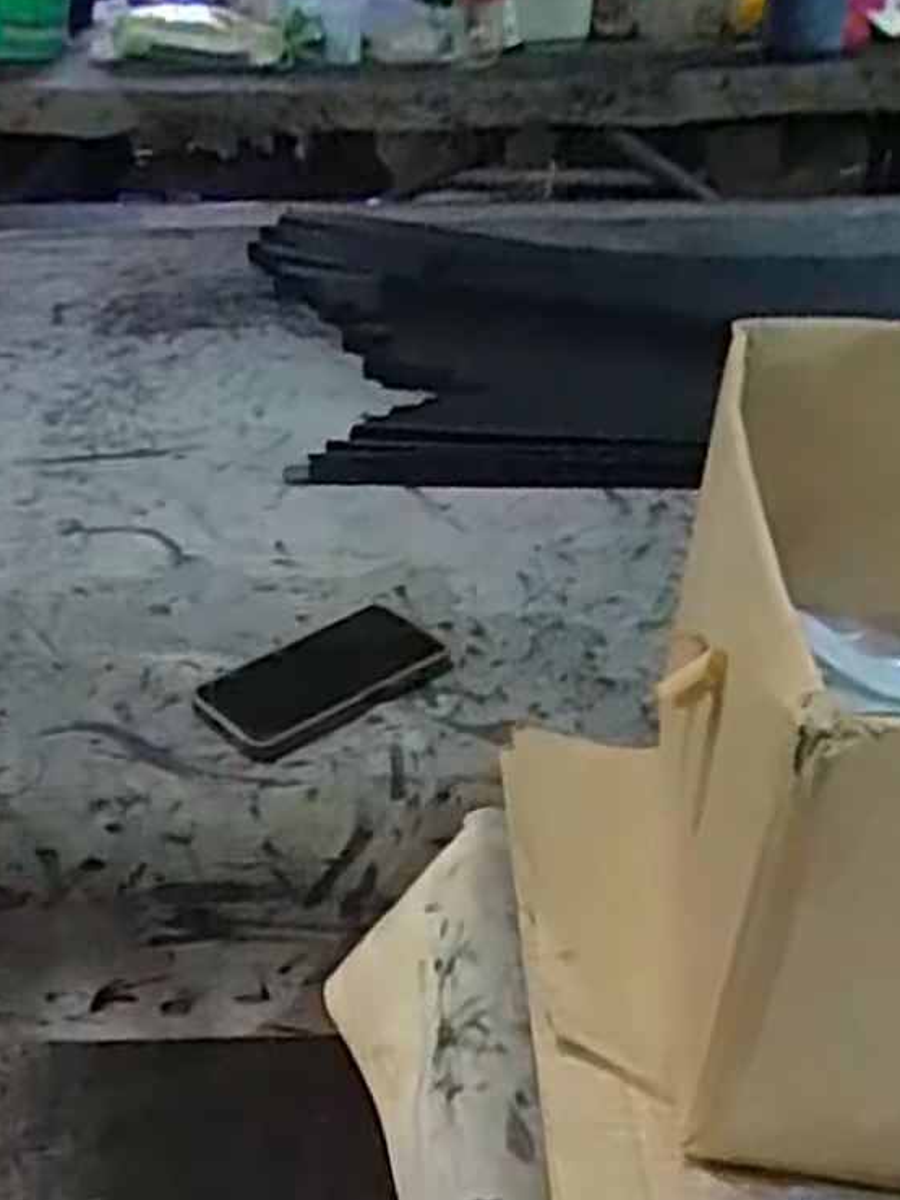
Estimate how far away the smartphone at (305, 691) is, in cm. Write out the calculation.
Edge pixels: (217, 732), (424, 629)
Physical size across the line of sight ≈ 15.0 cm
Size in the image = √((424 - 217)² + (732 - 629)²) = 231 px
Focal length ≈ 1300 px
Distance from the camera = focal length · physical size / size in the image = 1300 · 15.0 / 231 = 84.4 cm
